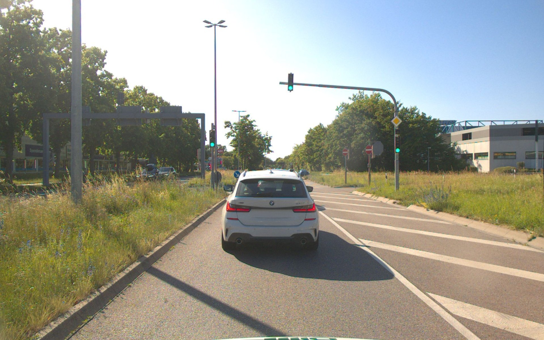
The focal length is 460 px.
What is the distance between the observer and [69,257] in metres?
6.43

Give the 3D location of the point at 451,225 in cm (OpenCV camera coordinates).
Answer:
(492, 155, 1284)

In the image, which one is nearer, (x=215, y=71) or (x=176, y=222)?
(x=176, y=222)

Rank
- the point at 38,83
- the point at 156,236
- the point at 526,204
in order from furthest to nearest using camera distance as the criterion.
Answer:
the point at 38,83, the point at 526,204, the point at 156,236

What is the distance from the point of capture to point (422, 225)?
12679mm

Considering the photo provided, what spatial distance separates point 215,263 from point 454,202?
1124 cm

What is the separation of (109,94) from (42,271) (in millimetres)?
59664

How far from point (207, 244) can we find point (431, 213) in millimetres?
9639

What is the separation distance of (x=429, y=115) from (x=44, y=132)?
2387 inches

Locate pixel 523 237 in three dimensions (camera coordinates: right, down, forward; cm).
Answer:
(558, 152, 1033)

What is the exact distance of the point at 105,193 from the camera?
12.6 m

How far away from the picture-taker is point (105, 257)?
20.5ft

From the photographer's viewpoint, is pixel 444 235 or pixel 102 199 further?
pixel 102 199

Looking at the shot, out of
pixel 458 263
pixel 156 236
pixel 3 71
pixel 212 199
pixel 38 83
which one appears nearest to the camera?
pixel 458 263

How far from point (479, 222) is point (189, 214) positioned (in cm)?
797

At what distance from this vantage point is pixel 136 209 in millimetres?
12100

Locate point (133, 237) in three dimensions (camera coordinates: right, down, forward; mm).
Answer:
(-2434, 1150, 7807)

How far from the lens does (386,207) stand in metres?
18.7

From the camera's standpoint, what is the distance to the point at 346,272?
6823 millimetres

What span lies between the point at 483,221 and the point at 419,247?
4.54m

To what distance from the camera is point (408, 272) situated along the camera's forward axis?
677cm

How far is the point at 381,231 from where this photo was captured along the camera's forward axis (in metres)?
11.4

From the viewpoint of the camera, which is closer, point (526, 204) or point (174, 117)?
point (526, 204)
